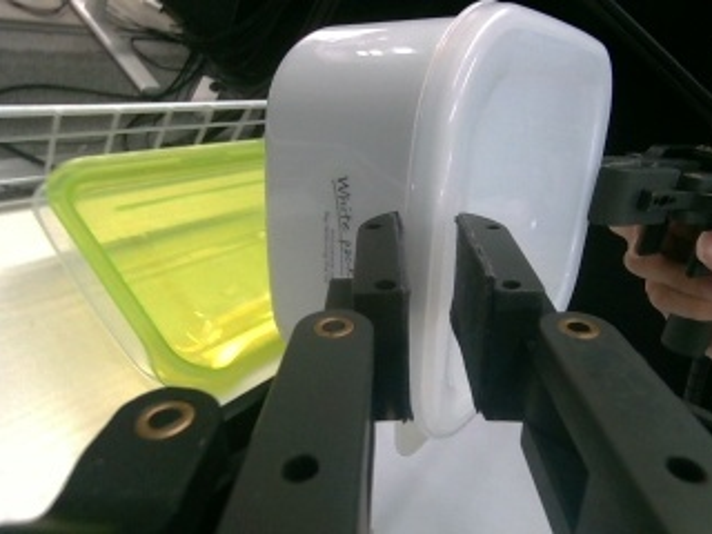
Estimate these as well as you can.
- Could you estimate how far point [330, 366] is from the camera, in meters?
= 0.068
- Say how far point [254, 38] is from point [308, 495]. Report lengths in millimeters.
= 1717
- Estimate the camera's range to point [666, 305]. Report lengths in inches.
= 9.8
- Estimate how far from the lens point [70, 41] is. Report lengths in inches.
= 66.0
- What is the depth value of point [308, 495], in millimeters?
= 48
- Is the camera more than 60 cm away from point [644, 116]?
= yep
